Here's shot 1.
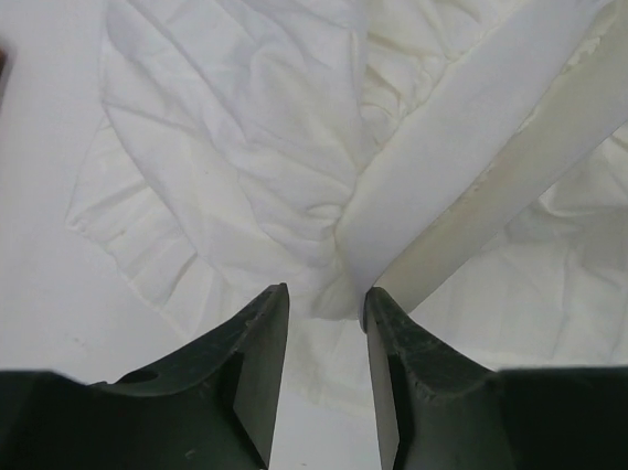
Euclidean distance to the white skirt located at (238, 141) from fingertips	0.08m
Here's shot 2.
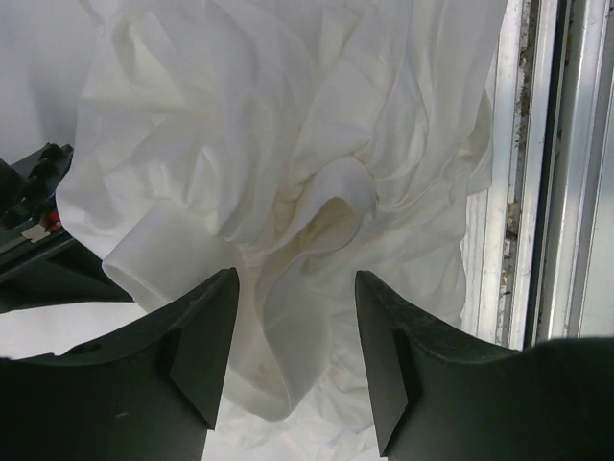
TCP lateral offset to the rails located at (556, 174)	right by 0.16m
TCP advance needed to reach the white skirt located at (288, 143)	0.04m
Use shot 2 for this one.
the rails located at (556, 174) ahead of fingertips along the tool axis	0.09m
